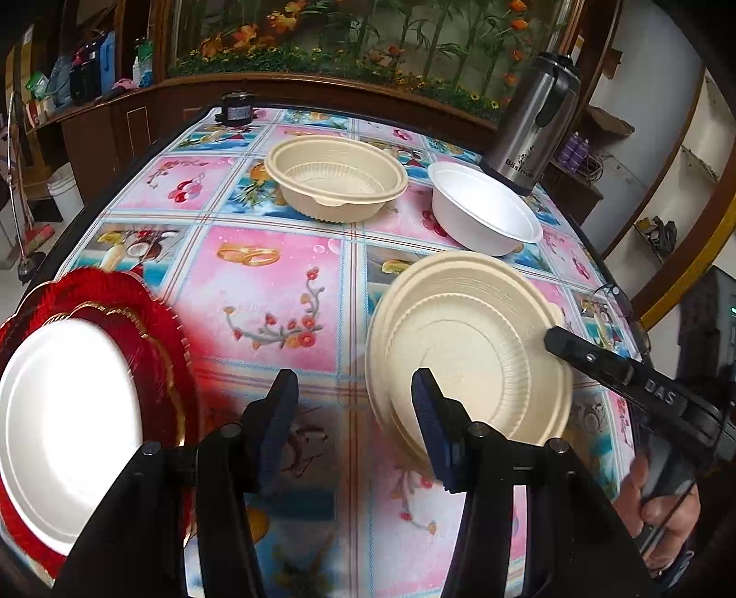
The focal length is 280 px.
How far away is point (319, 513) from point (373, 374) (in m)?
0.09

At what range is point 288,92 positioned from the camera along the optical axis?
0.93 metres

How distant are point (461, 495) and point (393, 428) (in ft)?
0.29

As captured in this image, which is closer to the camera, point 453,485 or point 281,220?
point 453,485

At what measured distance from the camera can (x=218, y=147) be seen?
13.33 inches

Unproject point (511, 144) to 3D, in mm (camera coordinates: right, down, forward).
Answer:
(299, -298, 418)

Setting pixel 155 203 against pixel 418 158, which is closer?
pixel 155 203

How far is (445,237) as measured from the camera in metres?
0.30

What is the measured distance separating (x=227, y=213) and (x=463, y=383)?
0.841ft

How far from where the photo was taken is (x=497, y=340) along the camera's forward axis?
0.19 m

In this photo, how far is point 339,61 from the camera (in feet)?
2.95

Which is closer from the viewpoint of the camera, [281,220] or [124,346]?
[124,346]

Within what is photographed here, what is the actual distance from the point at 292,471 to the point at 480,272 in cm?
17.1

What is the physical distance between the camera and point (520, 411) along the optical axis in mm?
160

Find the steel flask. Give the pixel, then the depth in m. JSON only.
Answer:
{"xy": [534, 124], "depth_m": 0.360}

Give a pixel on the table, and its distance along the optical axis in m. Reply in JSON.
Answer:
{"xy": [258, 285], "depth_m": 0.210}

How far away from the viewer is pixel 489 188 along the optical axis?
0.33 m

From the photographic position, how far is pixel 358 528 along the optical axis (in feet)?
0.40

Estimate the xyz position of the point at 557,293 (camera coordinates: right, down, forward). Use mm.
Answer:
(261, -11, 297)
